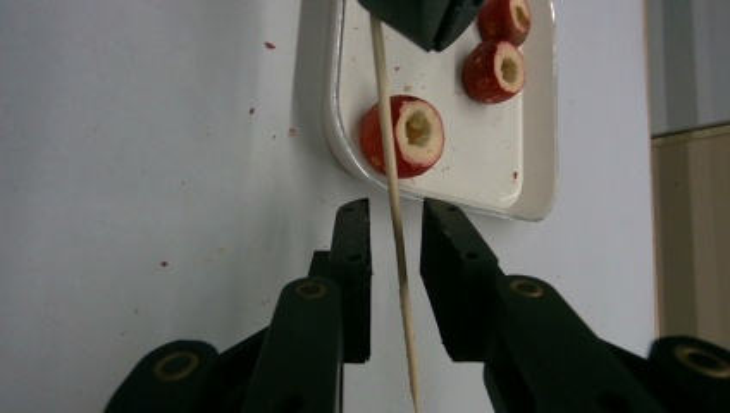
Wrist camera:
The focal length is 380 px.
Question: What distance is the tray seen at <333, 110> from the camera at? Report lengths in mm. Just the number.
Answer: 118

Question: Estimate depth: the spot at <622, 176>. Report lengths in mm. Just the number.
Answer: 328

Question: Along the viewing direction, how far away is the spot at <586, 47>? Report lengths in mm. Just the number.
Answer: 299

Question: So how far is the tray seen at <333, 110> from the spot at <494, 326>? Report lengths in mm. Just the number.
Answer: 80

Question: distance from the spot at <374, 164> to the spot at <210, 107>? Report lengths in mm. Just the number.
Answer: 59

